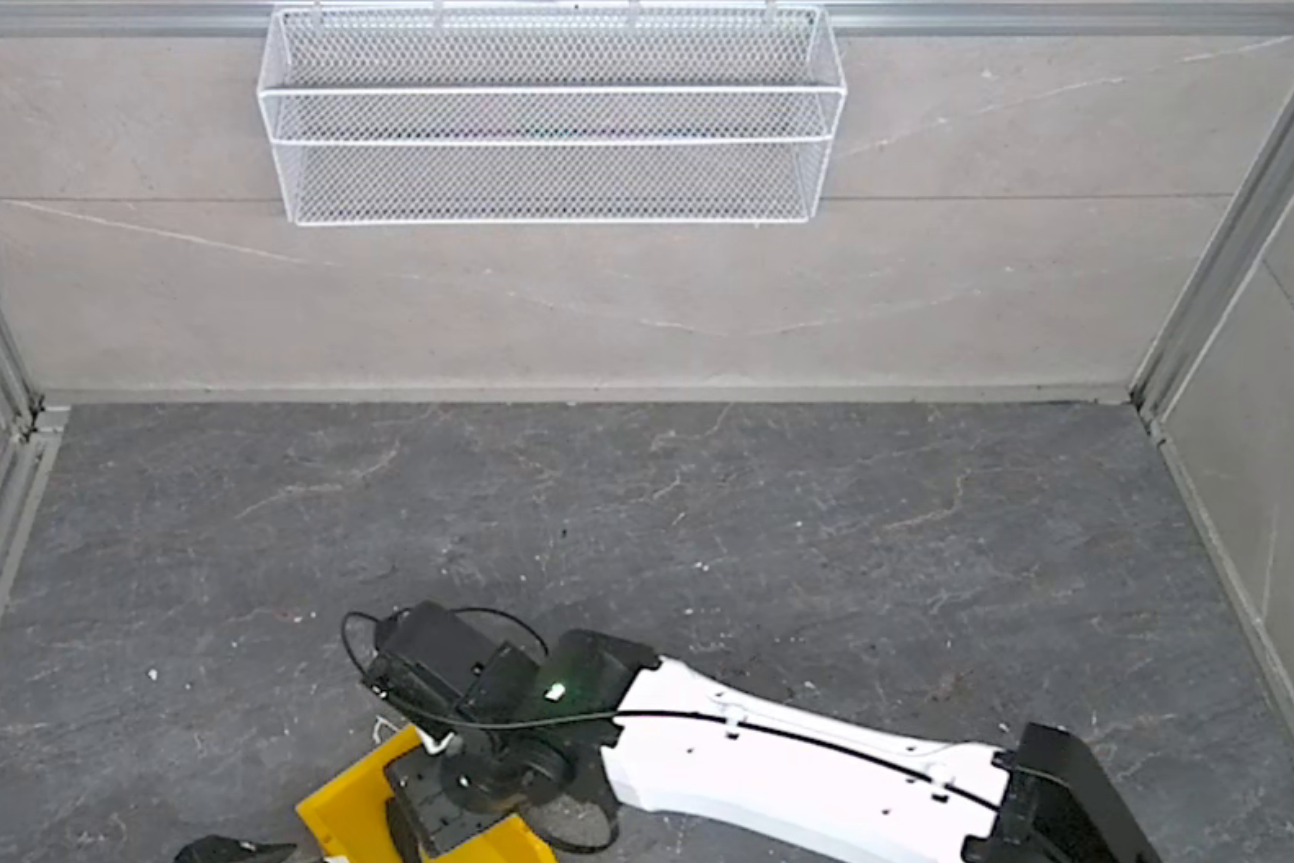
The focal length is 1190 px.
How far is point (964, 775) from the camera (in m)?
0.509
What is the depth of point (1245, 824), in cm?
94.1
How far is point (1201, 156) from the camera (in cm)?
106.0
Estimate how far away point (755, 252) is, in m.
1.129
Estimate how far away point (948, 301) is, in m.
1.189
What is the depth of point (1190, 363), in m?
1.222
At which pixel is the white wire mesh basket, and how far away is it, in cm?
(737, 105), 92.5 cm
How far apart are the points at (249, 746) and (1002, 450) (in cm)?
78.1
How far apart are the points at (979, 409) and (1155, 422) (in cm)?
21.3
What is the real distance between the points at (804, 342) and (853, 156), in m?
0.219
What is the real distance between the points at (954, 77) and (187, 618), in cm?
81.3
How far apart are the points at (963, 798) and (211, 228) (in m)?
0.865
